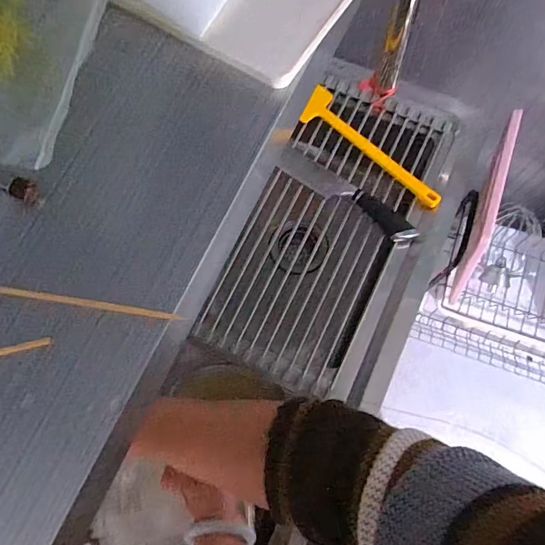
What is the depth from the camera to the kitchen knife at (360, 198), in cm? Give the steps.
Edges: (281, 154), (414, 238)
True span parallel to the image plane ≈ 23.5 cm
Span in the image = √((414 - 281)² + (238 - 154)²) = 157 px
Focal length ≈ 430 px
Distance = focal length × true span / span in the image = 430 × 23.5 / 157 = 64.4 cm
